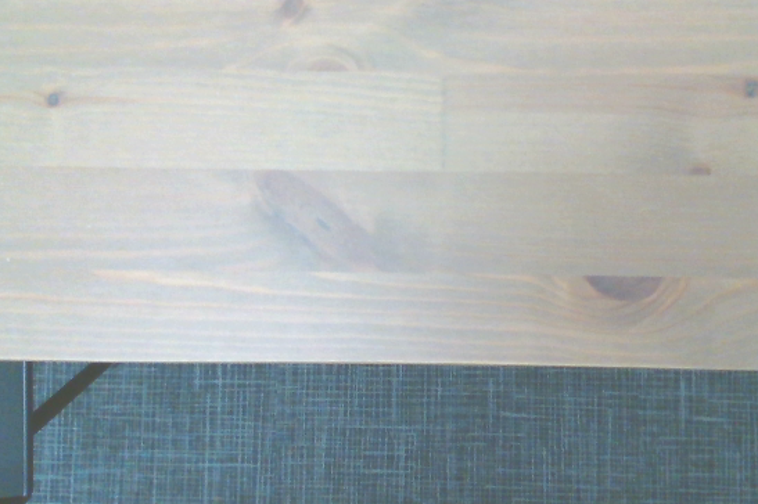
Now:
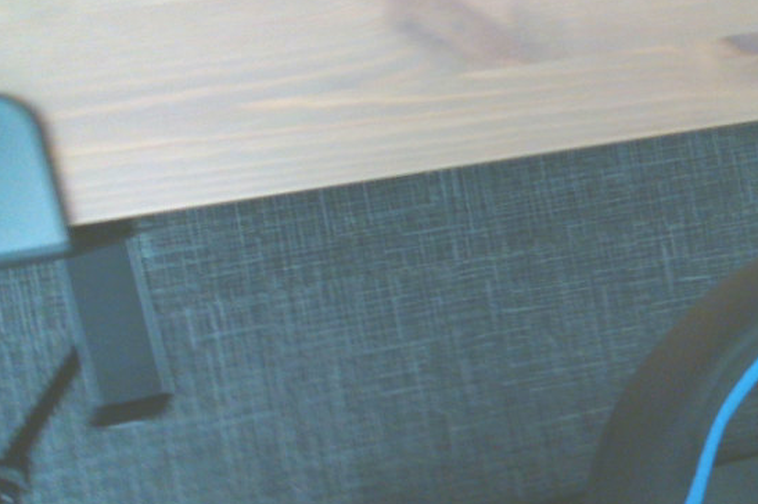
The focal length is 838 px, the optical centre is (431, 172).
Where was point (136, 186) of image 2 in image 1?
out of view
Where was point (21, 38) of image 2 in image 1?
out of view
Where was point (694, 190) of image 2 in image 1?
hidden
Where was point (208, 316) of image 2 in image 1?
hidden
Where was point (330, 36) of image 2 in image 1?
[198, 216]
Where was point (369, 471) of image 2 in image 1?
out of view
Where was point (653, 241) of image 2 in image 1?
hidden
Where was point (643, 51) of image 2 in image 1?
[501, 277]
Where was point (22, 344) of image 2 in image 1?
hidden
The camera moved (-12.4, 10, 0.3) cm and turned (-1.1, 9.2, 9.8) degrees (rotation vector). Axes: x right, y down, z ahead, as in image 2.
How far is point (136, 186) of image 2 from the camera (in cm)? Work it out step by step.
Same point in image 1: out of view, so can't triangulate
Depth by eye ≈ 36.5 cm
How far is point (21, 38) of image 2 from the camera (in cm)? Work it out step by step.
Same point in image 1: out of view, so can't triangulate
Depth by eye ≈ 36.1 cm
